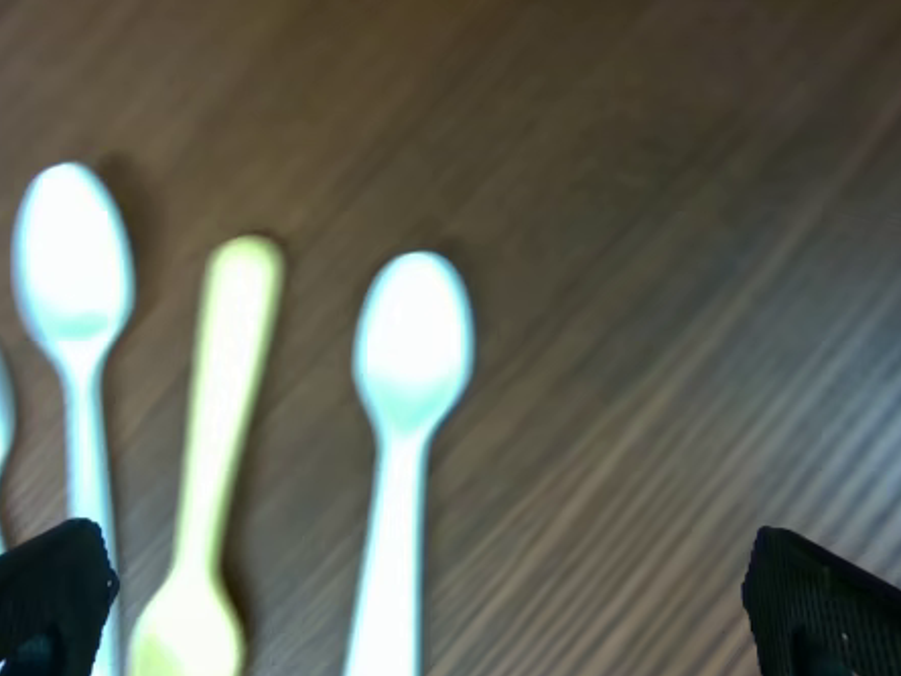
1. How far forward is the white plastic spoon at (412, 366), measured from the fingertips along where the gripper points?
About 10.7 centimetres.
2. How far is the white plastic spoon at (412, 366) displaced sideways from the gripper fingers?
Left: 0.5 centimetres.
